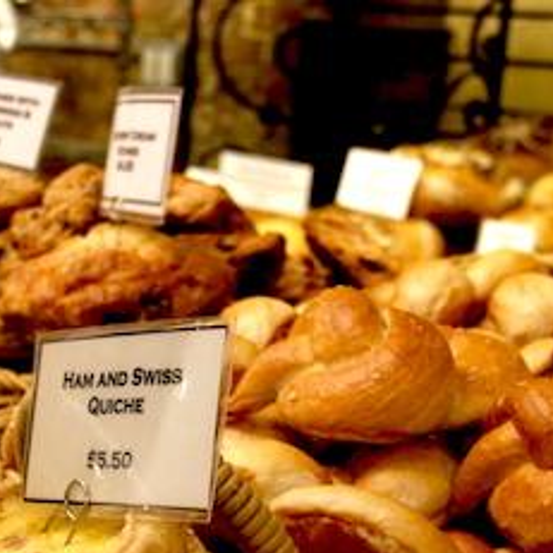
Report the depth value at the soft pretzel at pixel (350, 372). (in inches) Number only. 34.1
